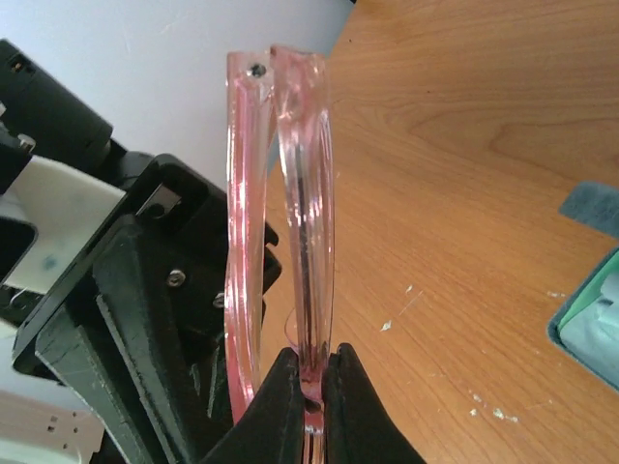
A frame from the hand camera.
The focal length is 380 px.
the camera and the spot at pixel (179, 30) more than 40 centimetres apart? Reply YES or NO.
YES
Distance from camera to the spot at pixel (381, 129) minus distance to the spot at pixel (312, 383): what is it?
35.2 centimetres
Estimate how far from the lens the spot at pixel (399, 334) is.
31.2 centimetres
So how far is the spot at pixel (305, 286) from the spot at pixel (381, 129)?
37.9 centimetres
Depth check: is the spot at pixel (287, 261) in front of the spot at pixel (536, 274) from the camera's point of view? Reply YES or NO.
NO
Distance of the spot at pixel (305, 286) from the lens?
9.2 centimetres
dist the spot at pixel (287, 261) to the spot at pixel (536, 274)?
32.8 centimetres
